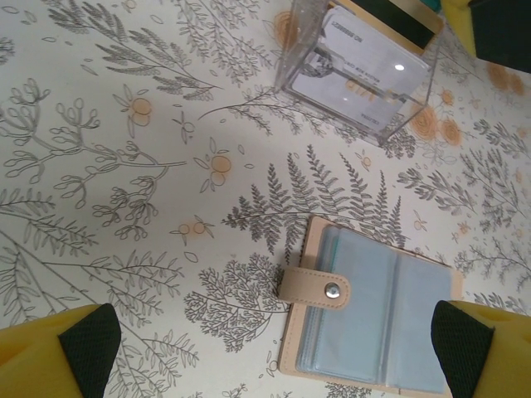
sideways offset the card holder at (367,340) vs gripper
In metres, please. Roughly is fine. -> 0.07 m right.
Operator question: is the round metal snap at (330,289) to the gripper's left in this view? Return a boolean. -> False
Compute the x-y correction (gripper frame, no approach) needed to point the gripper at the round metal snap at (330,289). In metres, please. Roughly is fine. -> 0.04 m right; 0.07 m down.
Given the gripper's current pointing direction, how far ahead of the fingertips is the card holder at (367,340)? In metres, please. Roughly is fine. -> 0.09 m.
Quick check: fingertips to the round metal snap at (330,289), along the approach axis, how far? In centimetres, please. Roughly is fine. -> 9 cm.
